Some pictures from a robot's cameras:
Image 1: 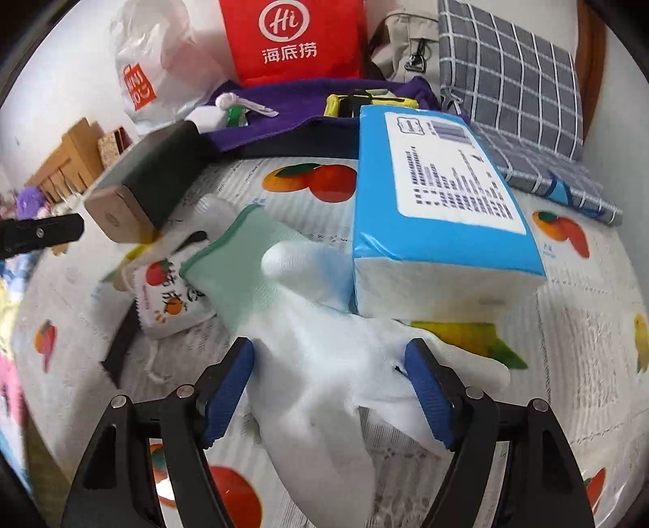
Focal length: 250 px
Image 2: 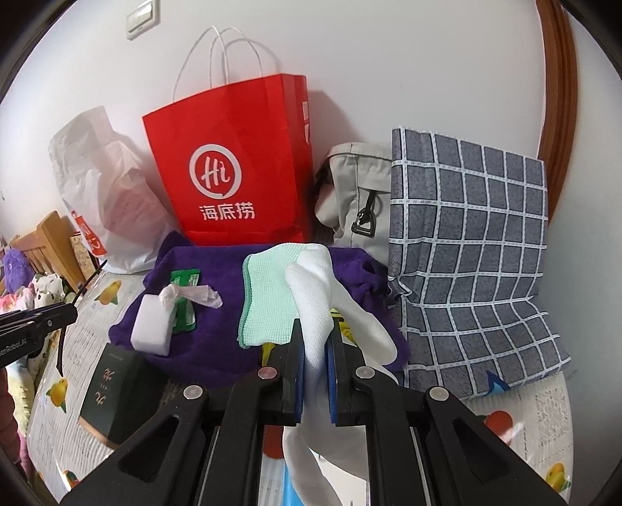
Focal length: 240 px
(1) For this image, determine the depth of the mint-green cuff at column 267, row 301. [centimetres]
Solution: Approximately 14.9 cm.
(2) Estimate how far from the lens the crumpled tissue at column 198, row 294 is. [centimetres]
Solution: Approximately 30.8 cm.
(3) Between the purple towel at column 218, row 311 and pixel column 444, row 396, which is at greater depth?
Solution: The purple towel at column 218, row 311.
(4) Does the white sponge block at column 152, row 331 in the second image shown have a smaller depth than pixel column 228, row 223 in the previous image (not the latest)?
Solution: Nope.
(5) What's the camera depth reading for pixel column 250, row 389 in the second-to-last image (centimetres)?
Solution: Approximately 11.0 cm.
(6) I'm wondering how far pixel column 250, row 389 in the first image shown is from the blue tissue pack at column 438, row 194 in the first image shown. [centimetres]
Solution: Approximately 12.7 cm.
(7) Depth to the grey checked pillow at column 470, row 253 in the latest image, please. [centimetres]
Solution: Approximately 25.2 cm.
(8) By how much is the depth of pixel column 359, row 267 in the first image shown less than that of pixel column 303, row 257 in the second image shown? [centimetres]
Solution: 4.9 cm.
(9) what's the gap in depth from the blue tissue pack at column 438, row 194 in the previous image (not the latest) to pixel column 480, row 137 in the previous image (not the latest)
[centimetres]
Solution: Approximately 10.0 cm.
